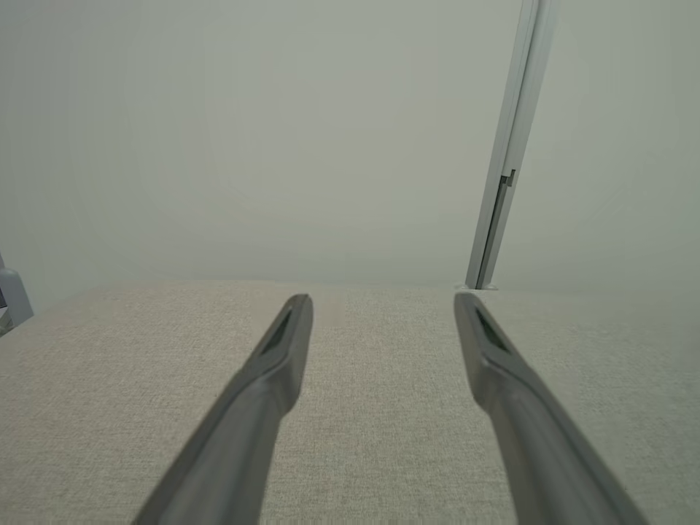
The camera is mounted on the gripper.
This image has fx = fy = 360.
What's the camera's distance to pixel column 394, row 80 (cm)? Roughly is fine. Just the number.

63

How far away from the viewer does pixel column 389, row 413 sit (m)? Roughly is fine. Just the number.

0.26

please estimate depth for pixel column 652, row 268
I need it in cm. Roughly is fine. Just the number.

76

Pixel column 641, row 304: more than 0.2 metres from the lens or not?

Yes.

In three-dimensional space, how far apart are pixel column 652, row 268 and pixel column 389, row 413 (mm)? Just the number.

865

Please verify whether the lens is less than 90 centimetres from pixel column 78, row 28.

Yes.

